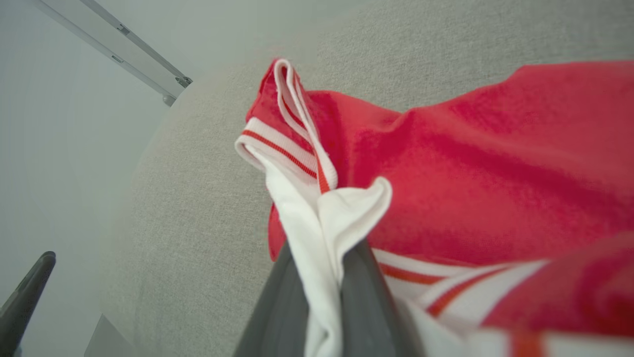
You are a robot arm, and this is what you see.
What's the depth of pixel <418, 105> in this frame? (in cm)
17.7 centimeters

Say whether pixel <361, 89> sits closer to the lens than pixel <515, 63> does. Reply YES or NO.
NO

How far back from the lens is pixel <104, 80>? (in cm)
89.2 centimeters

